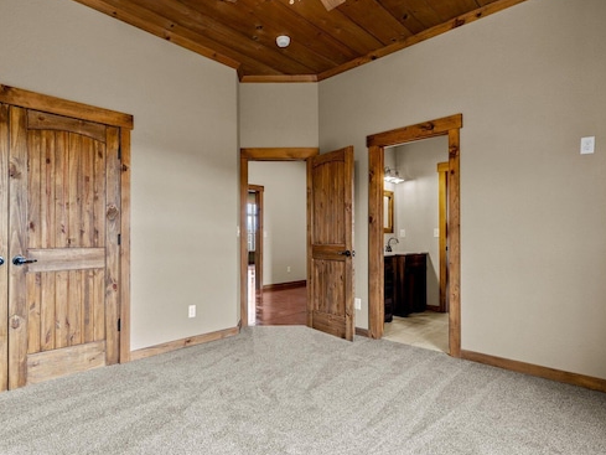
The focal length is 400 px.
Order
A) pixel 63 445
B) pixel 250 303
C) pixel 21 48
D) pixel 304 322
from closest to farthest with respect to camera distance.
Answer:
pixel 63 445 < pixel 21 48 < pixel 304 322 < pixel 250 303

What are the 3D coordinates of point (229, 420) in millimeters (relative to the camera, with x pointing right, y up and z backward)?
(-415, -1089, -2190)

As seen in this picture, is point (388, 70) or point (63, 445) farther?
point (388, 70)

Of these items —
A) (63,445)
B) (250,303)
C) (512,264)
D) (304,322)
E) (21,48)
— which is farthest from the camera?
(250,303)

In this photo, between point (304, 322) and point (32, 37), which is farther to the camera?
point (304, 322)

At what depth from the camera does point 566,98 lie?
9.82 feet

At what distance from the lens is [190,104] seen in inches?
147

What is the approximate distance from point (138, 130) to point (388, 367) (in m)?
2.85

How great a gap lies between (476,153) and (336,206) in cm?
138

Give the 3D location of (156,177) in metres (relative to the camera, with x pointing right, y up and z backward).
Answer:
(-1.30, 0.44, -3.43)

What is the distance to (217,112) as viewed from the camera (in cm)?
399

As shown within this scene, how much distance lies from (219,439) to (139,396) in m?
0.82

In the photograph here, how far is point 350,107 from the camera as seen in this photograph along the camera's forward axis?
429cm

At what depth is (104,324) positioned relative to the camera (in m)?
3.07

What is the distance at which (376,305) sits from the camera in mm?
4060

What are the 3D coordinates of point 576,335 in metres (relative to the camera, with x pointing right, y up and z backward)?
(1.92, -0.76, -2.92)

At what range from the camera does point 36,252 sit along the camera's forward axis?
2.70m

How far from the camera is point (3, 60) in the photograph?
8.41 feet

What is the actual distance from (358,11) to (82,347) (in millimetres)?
3493

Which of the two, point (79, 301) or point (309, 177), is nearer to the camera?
point (79, 301)

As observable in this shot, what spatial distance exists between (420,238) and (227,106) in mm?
3287

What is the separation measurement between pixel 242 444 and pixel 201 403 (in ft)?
1.84

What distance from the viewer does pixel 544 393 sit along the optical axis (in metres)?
2.72
